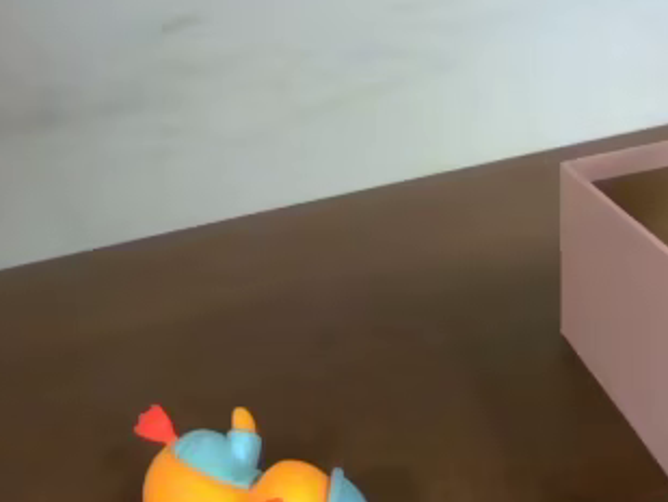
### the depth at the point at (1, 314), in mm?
~541 mm.

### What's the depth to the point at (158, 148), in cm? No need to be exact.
~59 cm.

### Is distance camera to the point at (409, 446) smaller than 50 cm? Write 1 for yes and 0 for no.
1

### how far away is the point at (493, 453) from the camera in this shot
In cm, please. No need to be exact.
~33 cm.

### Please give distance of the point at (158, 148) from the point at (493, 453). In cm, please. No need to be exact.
~39 cm.

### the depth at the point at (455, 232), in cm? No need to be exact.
~53 cm.

